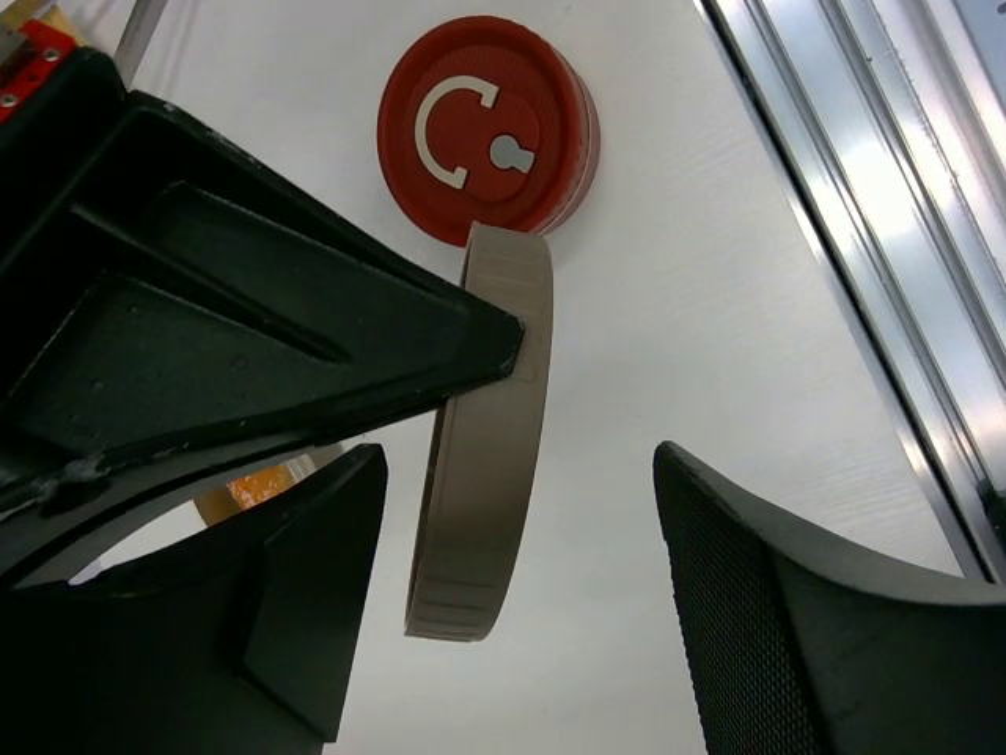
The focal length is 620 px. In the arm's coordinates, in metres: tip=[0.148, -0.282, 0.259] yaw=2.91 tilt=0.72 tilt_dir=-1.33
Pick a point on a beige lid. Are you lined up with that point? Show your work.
Beige lid: pixel (483, 455)
Going straight down, the gripper lands at: (515, 457)
Error right in the picture ≈ 0.003 m
Error up in the picture ≈ 0.010 m
Picture right, in the arm's axes = (cos(yaw), sin(yaw)) = (cos(2.91), sin(2.91)) = (-0.973, 0.230)
Picture up, in the arm's axes = (-sin(yaw), cos(yaw)) = (-0.230, -0.973)
Move = error right × picture right + error up × picture up = 0.003 × (-0.973, 0.230) + 0.010 × (-0.230, -0.973) = (-0.005, -0.009) m
Target = tip + move = (0.148, -0.282) + (-0.005, -0.009) = (0.143, -0.291) m
Length of the move = √((-0.005)² + (-0.009)²) = 0.010 m
Lined up (within 0.02 m)? 0.010 < 0.02, so yes
